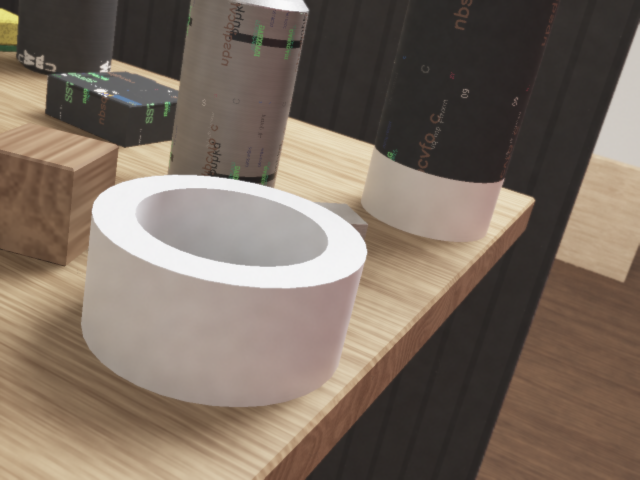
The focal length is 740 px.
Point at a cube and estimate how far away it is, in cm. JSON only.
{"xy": [51, 190], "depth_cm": 31.8}
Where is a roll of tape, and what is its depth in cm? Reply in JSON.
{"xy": [213, 306], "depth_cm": 24.5}
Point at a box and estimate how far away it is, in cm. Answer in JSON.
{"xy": [113, 106], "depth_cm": 50.0}
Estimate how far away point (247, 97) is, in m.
0.41
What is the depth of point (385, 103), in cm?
47.4
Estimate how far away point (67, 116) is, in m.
0.53
